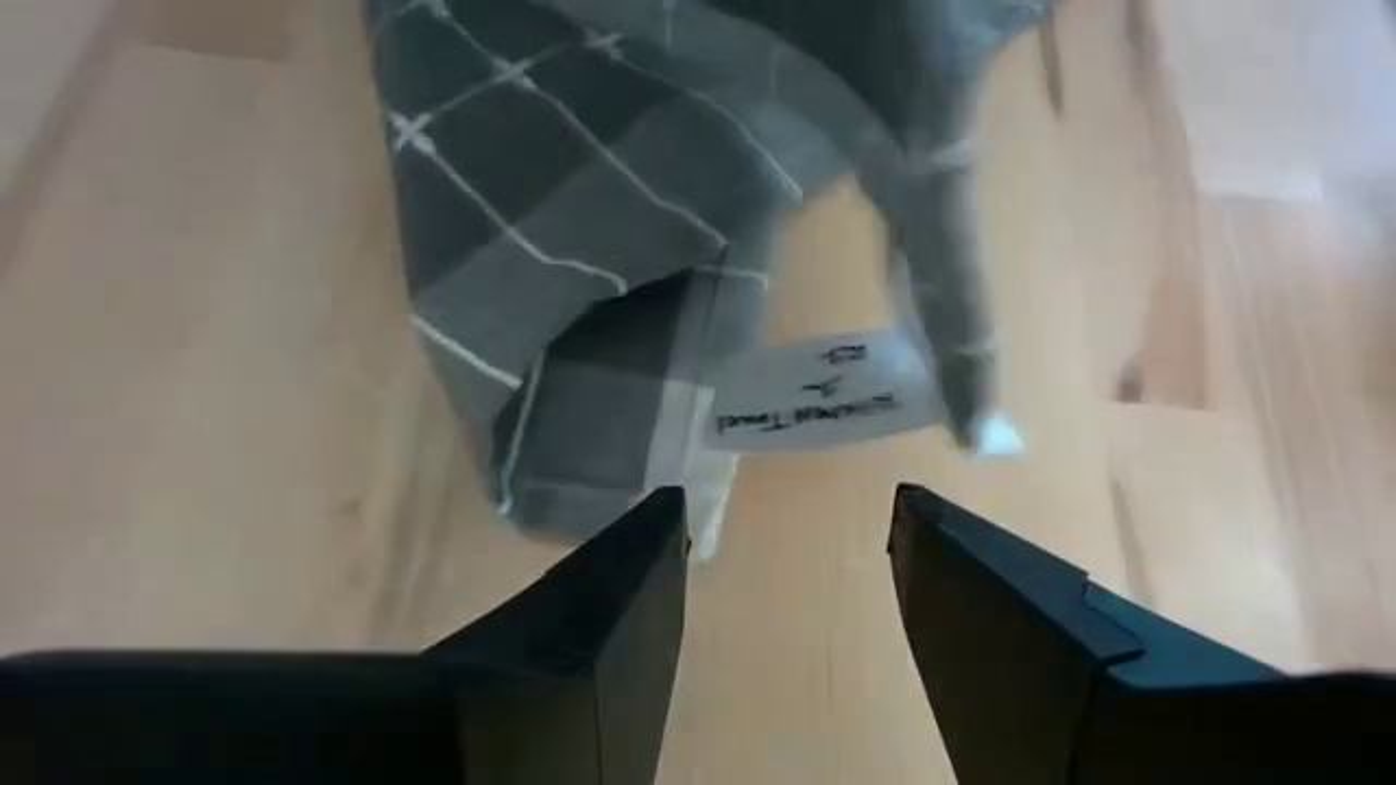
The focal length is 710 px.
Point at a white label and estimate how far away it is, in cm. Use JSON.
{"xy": [832, 391], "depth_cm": 17.6}
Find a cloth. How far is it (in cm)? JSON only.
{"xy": [670, 83], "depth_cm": 19.6}
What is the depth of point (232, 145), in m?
0.182
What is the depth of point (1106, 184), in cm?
21.5
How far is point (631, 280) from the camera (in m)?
0.177
